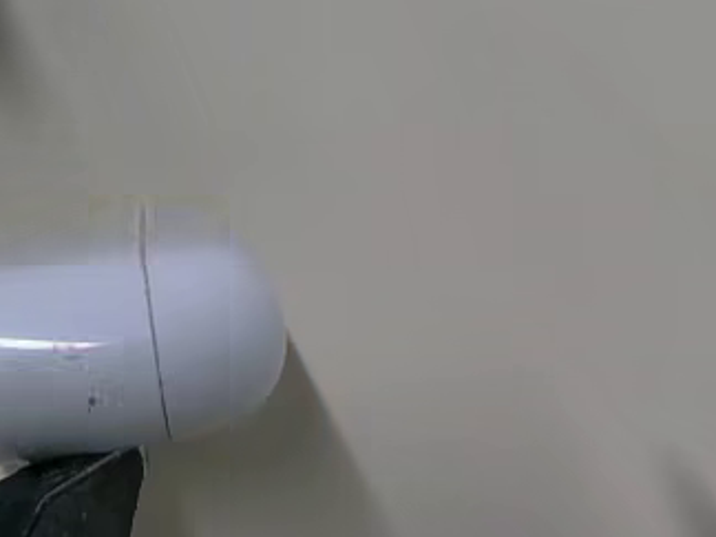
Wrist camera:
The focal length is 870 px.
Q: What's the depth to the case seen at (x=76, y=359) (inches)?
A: 3.4 inches
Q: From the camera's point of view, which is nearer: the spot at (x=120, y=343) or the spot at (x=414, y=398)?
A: the spot at (x=120, y=343)
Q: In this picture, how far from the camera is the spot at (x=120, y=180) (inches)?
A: 5.5 inches
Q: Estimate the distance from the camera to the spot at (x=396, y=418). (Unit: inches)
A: 4.8 inches
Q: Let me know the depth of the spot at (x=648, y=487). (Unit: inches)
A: 4.7 inches
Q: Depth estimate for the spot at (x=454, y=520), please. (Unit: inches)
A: 4.6 inches
